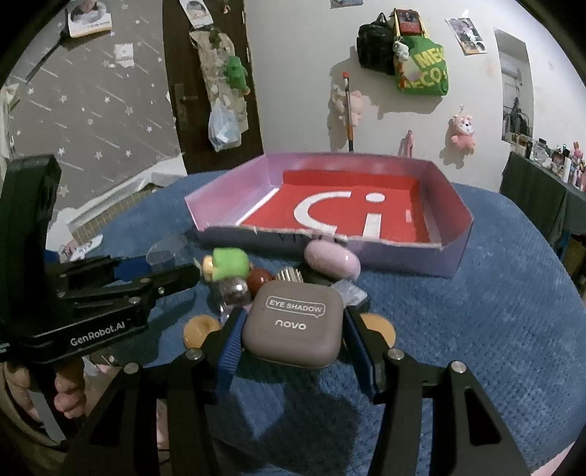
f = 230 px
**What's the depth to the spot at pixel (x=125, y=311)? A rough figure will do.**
8 centimetres.

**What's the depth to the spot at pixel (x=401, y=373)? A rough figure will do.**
6 centimetres.

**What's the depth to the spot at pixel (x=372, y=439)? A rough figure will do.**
9 centimetres.

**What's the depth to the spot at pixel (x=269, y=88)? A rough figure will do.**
127 centimetres.

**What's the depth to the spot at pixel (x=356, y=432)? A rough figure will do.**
10 centimetres.

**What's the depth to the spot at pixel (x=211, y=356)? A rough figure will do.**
7 centimetres.

